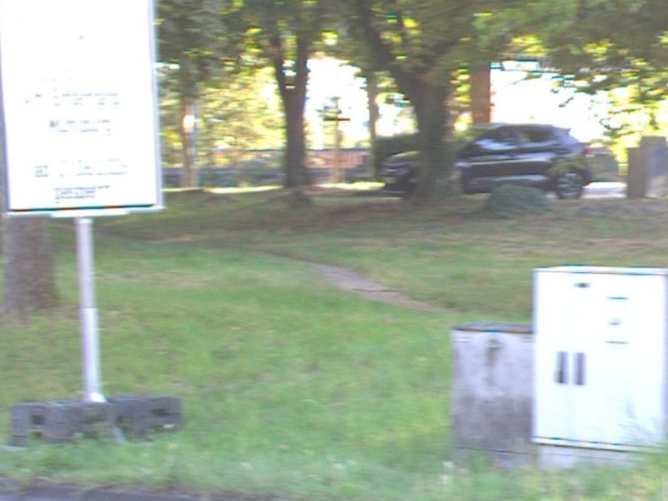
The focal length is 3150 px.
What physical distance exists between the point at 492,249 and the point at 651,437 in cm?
2802

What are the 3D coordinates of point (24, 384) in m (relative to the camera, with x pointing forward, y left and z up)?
(26.62, 2.59, -1.12)

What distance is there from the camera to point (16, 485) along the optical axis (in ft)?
68.8

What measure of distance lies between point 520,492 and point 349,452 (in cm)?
303

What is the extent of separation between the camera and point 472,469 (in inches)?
758

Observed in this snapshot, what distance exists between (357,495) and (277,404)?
17.2 ft

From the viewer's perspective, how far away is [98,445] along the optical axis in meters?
21.1

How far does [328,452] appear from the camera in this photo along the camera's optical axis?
20.4 metres

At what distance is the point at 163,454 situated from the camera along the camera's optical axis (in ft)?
69.2

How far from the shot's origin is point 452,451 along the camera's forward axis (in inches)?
800

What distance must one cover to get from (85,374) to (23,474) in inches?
226

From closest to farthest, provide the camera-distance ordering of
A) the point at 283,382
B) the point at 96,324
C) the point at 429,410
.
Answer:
the point at 429,410 < the point at 283,382 < the point at 96,324

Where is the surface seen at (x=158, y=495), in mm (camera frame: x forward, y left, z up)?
(19735, 1093, -1520)

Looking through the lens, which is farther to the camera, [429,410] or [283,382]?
[283,382]

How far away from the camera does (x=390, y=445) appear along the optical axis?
20.8 meters

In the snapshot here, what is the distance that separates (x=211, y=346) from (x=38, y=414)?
3.09 meters

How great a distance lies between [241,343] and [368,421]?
552 cm

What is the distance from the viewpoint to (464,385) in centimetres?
2357

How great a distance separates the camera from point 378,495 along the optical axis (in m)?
18.2

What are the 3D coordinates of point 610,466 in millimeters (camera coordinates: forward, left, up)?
(18950, -1671, -1299)

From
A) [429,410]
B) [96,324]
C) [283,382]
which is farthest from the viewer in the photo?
[96,324]

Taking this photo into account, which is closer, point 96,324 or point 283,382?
point 283,382
